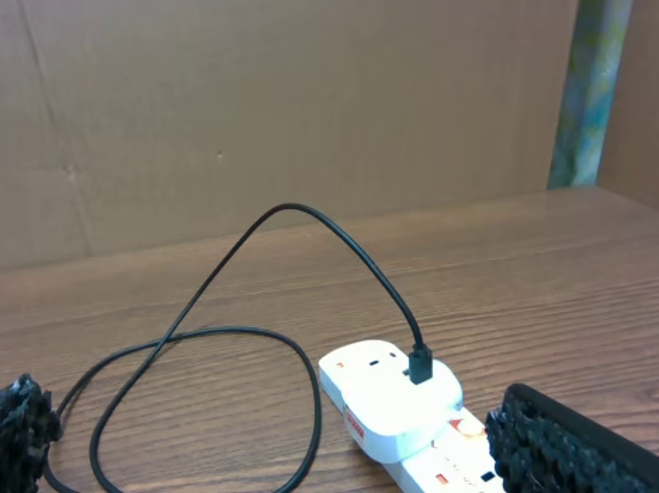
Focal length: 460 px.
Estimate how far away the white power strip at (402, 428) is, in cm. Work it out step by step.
Physical size ≈ 6.6 cm
Edges: (365, 450), (462, 395)
Size in pixels = √((462 - 365)² + (450 - 395)²) = 112 px
Distance from the camera = focal length × physical size / size in pixels = 460 × 6.6 / 112 = 27.1 cm
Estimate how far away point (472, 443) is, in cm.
26.3
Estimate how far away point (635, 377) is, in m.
0.329
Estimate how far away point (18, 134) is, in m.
0.556
